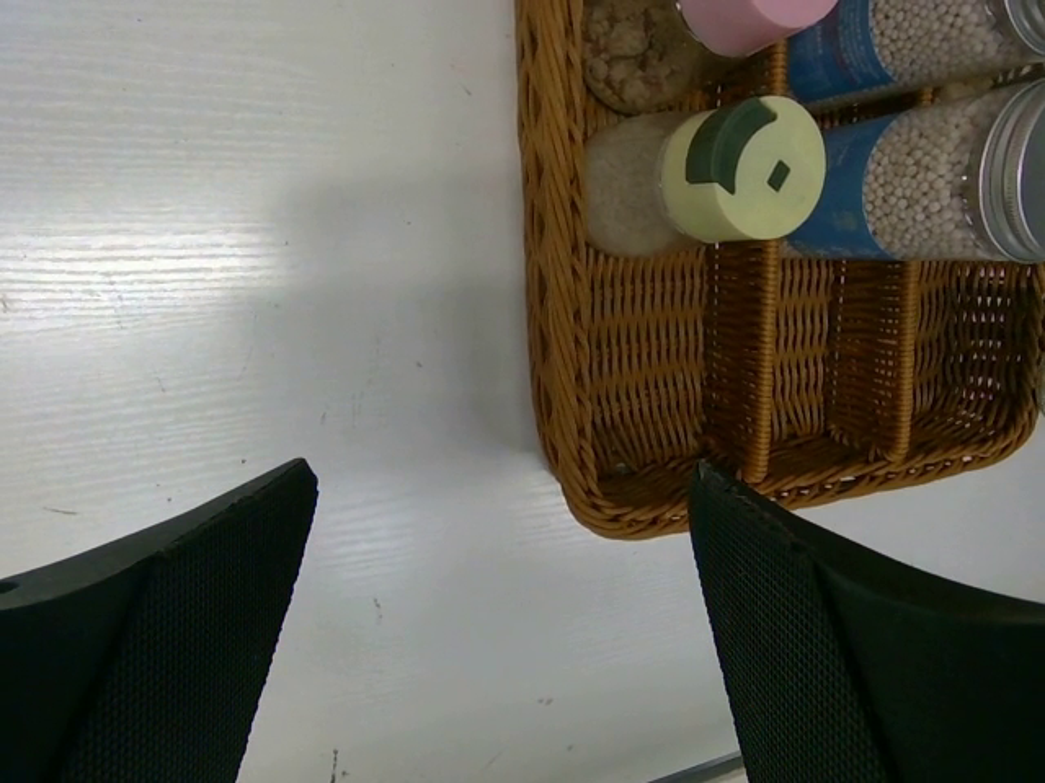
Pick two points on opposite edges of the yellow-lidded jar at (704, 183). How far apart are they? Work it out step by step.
Physical size ≈ 4.4 cm
Endpoints: (695, 116), (713, 242)
Apparent size = sqrt((713 - 695)^2 + (242 - 116)^2) = 127 px
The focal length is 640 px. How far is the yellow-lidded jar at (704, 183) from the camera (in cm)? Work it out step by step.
Depth = focal length * physical size / apparent size = 640 * 4.4 / 127 = 22.2 cm
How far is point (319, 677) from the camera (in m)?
0.325
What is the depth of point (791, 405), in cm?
37.2
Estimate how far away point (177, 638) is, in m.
0.092
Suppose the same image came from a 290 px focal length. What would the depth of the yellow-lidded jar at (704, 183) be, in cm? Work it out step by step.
Depth = focal length * physical size / apparent size = 290 * 4.4 / 127 = 10.0 cm
